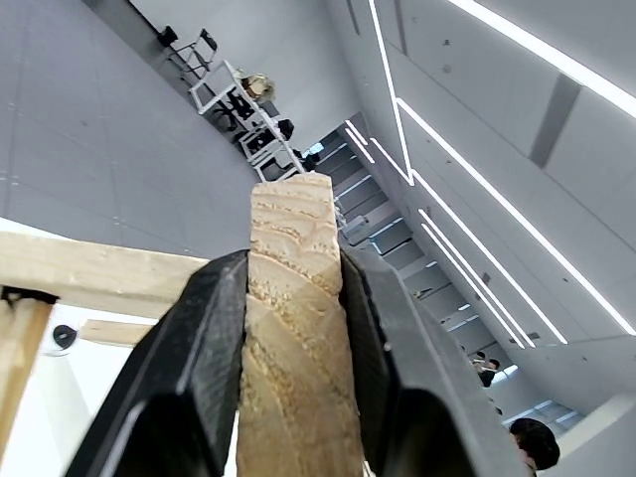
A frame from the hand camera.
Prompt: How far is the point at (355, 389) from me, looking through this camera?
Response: ~6.8 centimeters

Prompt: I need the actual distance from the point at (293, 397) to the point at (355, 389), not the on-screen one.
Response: ~1.4 centimeters

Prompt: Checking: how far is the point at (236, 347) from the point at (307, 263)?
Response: ~3.0 centimeters

